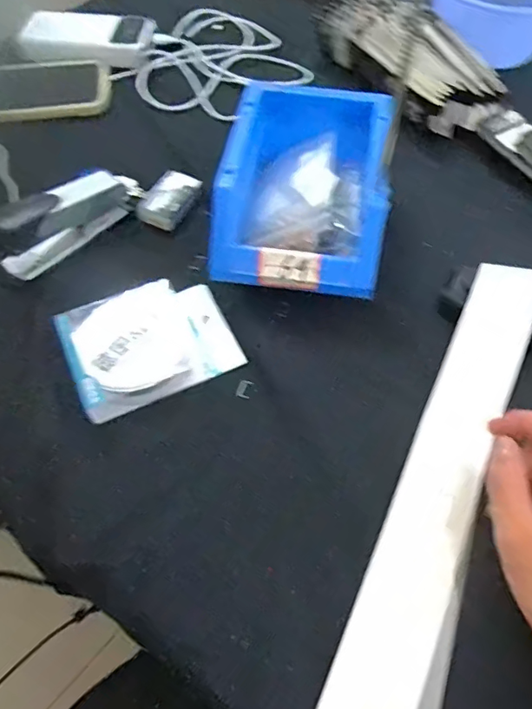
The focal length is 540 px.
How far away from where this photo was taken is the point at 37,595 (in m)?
0.736

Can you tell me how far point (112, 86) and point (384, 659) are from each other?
1.810 ft

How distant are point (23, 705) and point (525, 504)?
0.689m

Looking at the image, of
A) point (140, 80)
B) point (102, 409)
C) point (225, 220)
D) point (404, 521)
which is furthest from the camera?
point (140, 80)

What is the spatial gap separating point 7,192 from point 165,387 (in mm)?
247

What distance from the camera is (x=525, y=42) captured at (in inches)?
23.13

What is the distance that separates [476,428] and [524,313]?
0.099 meters

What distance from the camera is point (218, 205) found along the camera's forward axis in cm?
39.3

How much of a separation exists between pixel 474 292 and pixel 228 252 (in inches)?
7.47

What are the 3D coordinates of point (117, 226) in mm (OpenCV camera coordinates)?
(-127, -110, 470)

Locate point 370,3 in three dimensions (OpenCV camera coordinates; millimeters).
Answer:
(116, -390, 585)

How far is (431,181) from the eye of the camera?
1.635 feet

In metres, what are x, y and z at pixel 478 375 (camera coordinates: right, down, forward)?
(0.152, 0.015, 0.378)

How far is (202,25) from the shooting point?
605 mm

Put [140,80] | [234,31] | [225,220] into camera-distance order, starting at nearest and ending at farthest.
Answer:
[225,220], [140,80], [234,31]

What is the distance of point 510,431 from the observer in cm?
31.4

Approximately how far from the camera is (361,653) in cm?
30.0

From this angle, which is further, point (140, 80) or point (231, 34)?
point (231, 34)

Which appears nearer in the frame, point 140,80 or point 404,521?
point 404,521

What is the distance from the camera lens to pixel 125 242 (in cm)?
48.2

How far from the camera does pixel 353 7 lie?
1.943 ft
